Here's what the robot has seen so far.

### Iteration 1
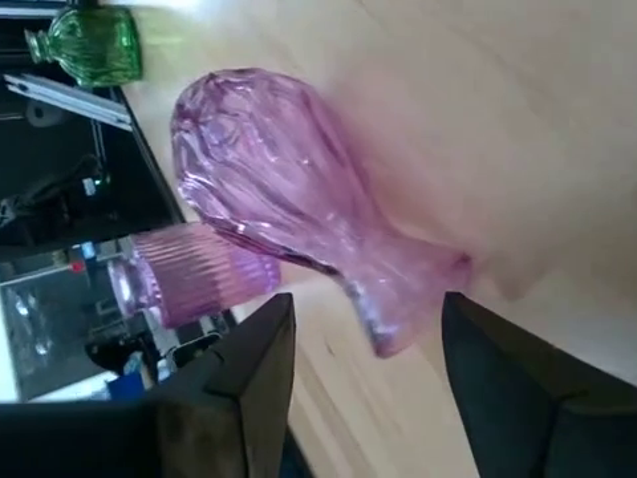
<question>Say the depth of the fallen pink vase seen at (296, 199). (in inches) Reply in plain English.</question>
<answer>About 5.3 inches from the camera.</answer>
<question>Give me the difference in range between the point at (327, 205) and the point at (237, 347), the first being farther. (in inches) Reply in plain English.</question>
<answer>Just about 2.2 inches.</answer>
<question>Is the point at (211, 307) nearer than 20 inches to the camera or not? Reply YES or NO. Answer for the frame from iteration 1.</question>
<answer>YES.</answer>

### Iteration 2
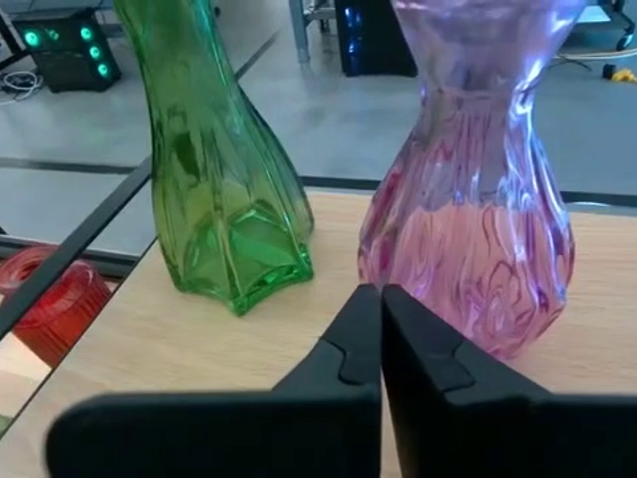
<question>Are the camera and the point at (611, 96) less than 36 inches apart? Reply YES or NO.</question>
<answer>NO.</answer>
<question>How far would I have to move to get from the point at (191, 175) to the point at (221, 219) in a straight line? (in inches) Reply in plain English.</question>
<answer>I get 0.7 inches.</answer>
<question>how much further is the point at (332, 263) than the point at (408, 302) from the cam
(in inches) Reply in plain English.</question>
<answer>By about 3.4 inches.</answer>

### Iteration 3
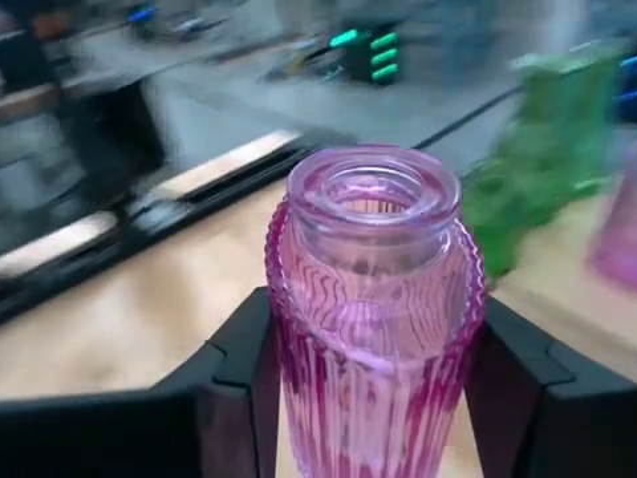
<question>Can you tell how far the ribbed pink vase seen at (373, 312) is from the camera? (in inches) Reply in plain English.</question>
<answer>3.2 inches from the camera.</answer>
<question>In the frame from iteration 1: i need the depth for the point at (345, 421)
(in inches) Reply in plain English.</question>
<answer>I'd estimate 9.9 inches.</answer>
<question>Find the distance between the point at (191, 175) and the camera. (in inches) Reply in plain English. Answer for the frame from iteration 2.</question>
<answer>About 5.8 inches from the camera.</answer>

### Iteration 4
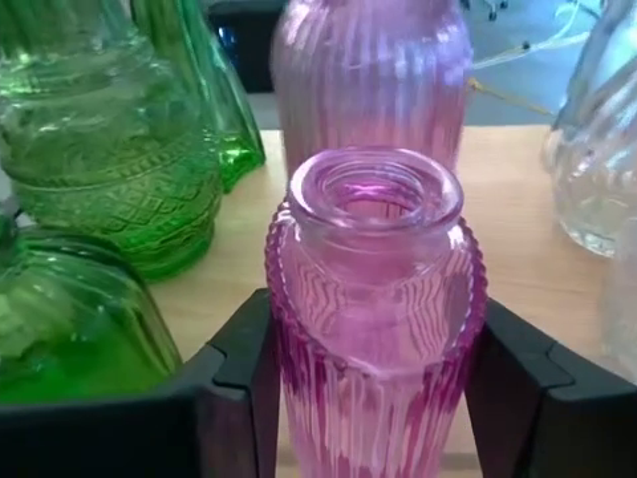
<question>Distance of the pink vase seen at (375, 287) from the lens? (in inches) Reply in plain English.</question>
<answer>It's roughly 3.3 inches from the lens.</answer>
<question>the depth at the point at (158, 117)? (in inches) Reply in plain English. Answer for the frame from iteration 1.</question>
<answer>Maybe 17.3 inches.</answer>
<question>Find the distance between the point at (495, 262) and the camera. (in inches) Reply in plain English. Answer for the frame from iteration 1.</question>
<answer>Close to 4.8 inches.</answer>
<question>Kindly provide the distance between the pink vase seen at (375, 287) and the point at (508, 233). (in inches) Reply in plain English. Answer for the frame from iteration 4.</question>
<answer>roughly 4.8 inches</answer>
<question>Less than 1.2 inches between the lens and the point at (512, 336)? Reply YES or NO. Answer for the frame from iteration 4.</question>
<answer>NO.</answer>
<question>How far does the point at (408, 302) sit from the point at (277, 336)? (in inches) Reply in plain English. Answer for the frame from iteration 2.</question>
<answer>Roughly 3.1 inches.</answer>
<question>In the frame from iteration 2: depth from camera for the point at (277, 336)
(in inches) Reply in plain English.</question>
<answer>Close to 6.3 inches.</answer>
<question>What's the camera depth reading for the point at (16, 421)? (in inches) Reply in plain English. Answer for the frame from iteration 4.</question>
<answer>I'd say 1.5 inches.</answer>
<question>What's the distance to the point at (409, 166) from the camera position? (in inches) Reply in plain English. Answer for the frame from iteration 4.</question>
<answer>That's 3.8 inches.</answer>
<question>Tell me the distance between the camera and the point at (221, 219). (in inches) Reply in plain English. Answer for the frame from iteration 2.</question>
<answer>About 6.1 inches.</answer>
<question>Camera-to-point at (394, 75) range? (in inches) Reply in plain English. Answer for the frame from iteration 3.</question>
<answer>It's about 139.4 inches away.</answer>
